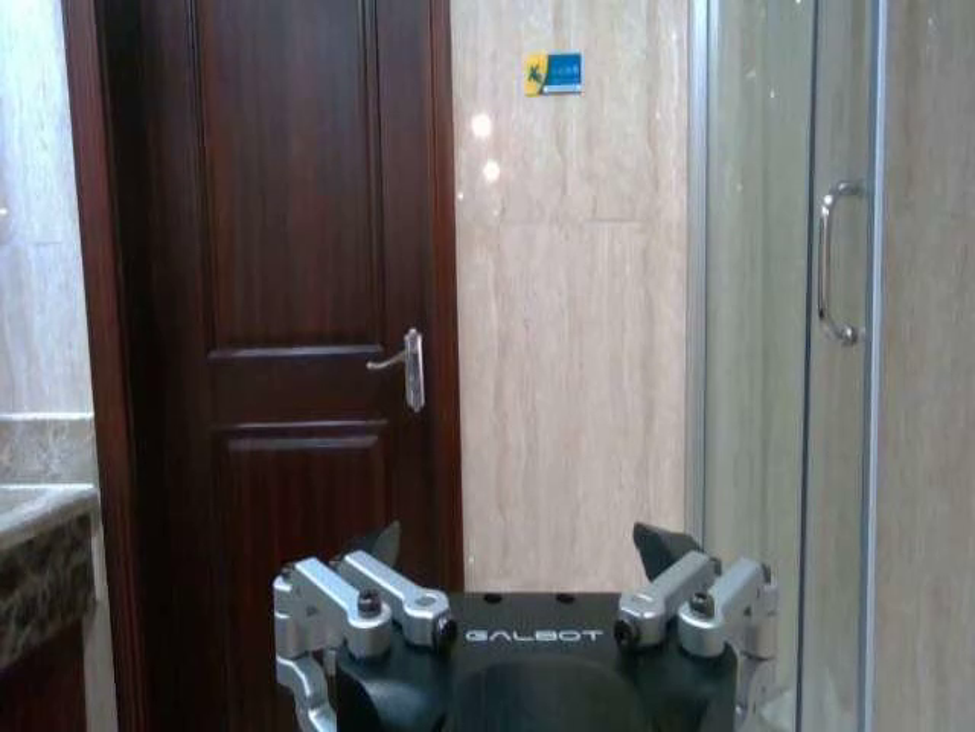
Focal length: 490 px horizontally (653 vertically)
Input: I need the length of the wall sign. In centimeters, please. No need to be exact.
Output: 12 cm
